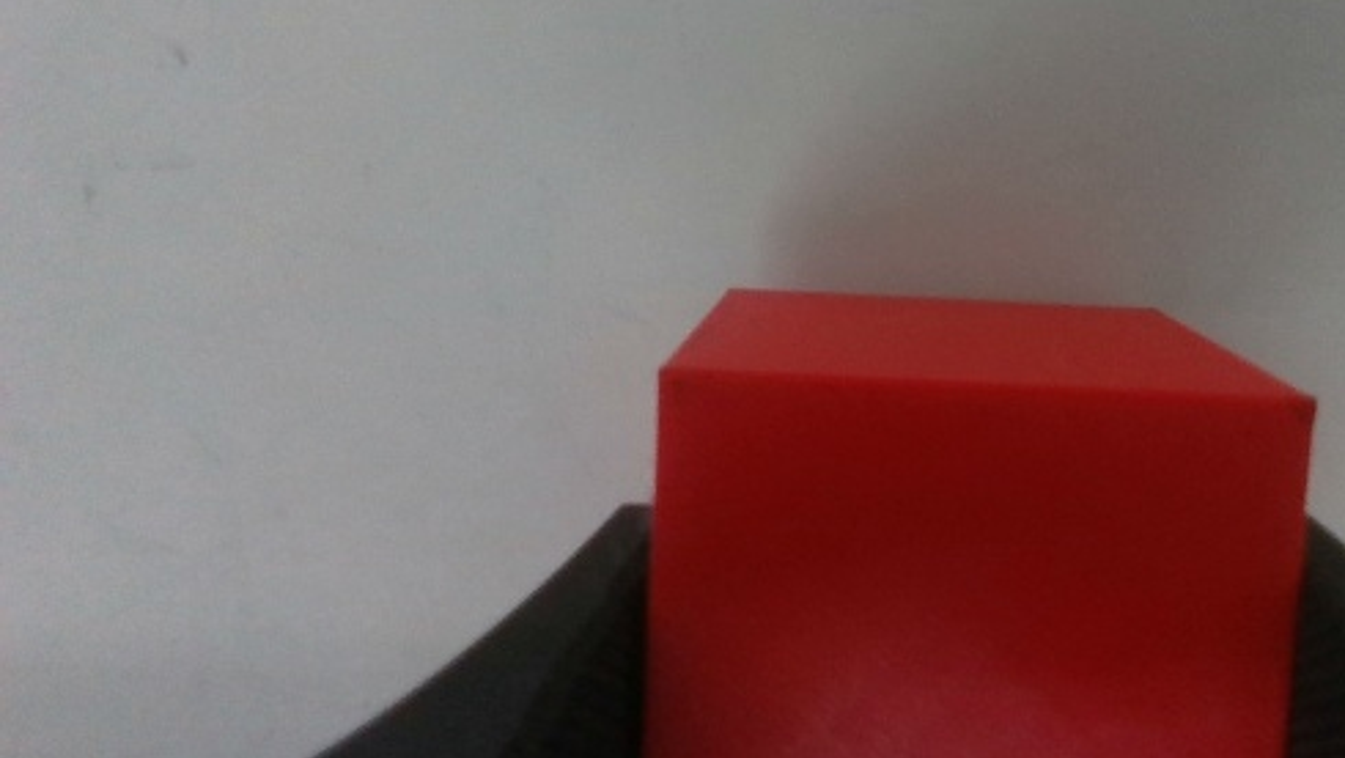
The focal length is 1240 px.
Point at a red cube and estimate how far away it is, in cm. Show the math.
Position in the image: (978, 503)
Edges: (655, 523), (1302, 553)
Span in pixels = √((1302 - 655)² + (553 - 523)²) = 648 px
Actual span ≈ 5.0 cm
Depth = focal length × actual span / span in pixels = 1240 × 5.0 / 648 = 9.6 cm
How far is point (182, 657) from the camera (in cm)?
15.4
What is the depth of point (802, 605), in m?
0.095
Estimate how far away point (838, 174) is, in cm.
14.9
